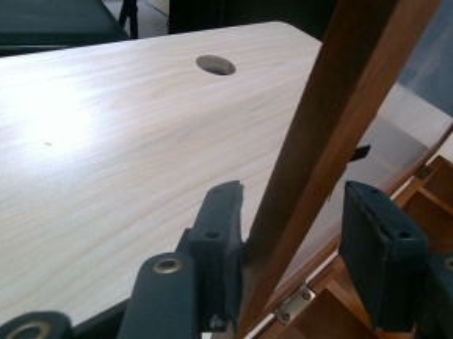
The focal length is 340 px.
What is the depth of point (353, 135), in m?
0.07
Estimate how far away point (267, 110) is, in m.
0.37
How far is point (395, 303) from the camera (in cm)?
7.4
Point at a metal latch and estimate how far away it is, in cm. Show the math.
Pixel: (297, 302)
Endpoints: (279, 320), (310, 289)
Size in pixels = √((310 − 279)² + (320 − 289)²) = 44 px
Physical size ≈ 2.2 cm
Depth = focal length × physical size ÷ size in pixels = 340 × 2.2 ÷ 44 = 17.0 cm
